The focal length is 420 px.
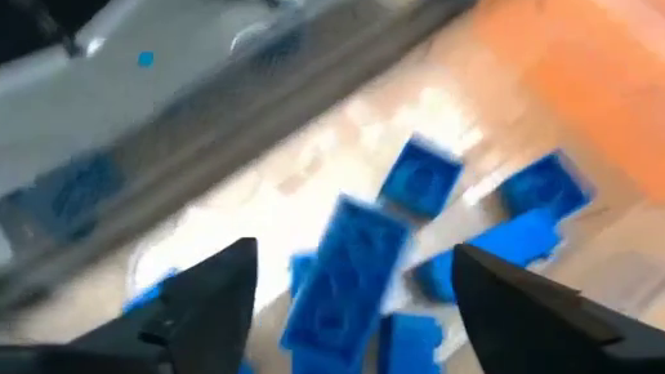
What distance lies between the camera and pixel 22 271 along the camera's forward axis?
19.2cm

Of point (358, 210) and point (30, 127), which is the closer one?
point (358, 210)

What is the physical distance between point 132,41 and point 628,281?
51.19 inches

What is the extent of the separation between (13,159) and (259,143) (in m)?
1.176

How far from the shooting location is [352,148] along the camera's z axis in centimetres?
23.7

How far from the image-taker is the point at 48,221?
197mm

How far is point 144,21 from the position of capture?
1.210 metres

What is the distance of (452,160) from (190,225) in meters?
0.141

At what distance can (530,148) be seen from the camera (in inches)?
9.59

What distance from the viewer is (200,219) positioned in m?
0.221

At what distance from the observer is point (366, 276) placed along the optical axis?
0.620 feet

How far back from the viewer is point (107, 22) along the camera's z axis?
1186 millimetres

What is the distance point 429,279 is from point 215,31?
1.181m

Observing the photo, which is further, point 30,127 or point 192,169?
point 30,127

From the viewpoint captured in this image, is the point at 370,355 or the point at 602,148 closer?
the point at 370,355

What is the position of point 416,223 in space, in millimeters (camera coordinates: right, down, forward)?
(45, 20, 226)

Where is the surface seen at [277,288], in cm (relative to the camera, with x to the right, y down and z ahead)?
(-2.8, 5.2, 21.2)
